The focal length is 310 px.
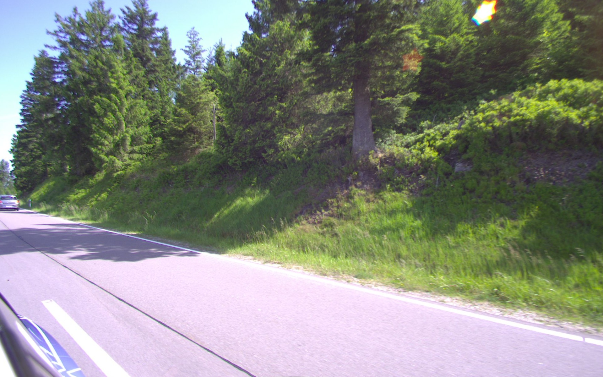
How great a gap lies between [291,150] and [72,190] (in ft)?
109

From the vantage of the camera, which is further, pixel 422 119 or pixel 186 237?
pixel 422 119

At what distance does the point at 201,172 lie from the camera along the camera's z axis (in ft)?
55.2

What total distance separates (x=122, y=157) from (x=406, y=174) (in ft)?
82.5

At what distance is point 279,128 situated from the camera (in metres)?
14.7

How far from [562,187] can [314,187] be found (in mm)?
6780

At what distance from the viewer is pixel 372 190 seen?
9.92 meters

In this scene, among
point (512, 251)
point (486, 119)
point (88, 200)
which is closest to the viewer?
point (512, 251)

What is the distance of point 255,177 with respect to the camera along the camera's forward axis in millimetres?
14068

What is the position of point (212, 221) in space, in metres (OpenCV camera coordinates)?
(-3.56, 1.39, 13.15)

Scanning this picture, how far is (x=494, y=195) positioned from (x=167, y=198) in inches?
608

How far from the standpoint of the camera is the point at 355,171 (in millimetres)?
10690

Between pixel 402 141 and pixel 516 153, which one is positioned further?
pixel 402 141

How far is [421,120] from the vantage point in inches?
493

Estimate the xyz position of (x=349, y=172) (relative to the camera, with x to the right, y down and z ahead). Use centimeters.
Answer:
(179, -48, 1065)

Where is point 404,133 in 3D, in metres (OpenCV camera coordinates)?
(4.25, -2.06, 12.41)

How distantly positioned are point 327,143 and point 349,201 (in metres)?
3.44

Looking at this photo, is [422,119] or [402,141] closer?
[402,141]

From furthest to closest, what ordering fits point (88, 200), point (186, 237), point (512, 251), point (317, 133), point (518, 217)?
point (88, 200) → point (317, 133) → point (186, 237) → point (518, 217) → point (512, 251)

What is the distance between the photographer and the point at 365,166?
1063 cm

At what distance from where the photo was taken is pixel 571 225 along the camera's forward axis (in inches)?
246

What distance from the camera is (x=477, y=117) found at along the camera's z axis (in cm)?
1060

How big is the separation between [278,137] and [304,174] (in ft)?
11.2
